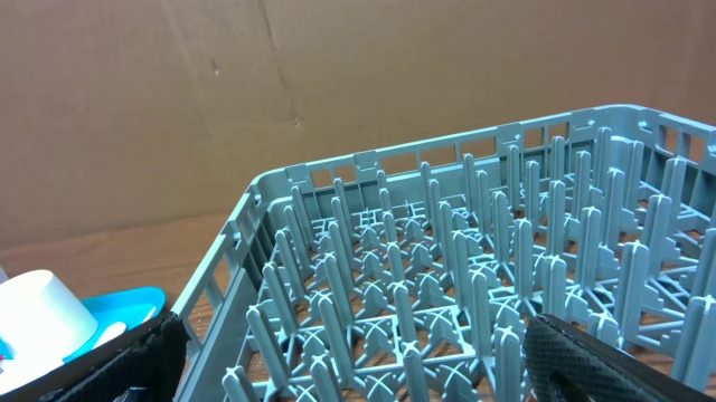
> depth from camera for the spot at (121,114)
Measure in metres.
roughly 0.603 metres
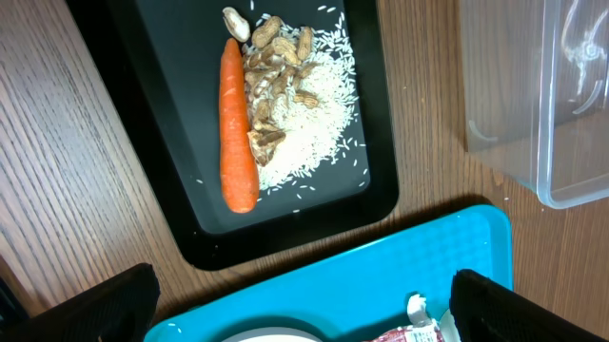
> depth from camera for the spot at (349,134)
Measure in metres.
roughly 0.279 metres
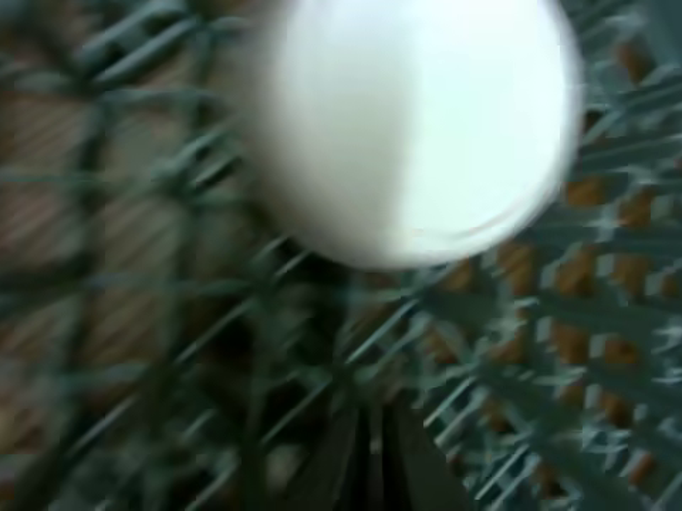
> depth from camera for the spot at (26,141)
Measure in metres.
roughly 0.186 metres
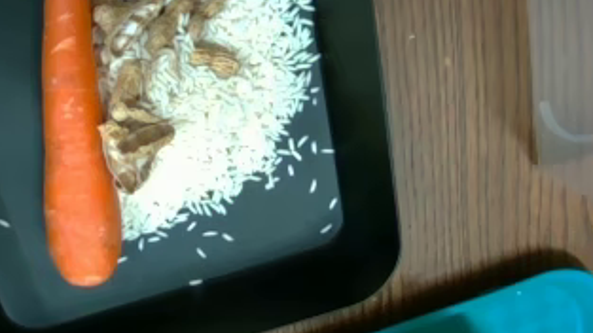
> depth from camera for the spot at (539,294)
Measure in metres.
roughly 0.358 metres
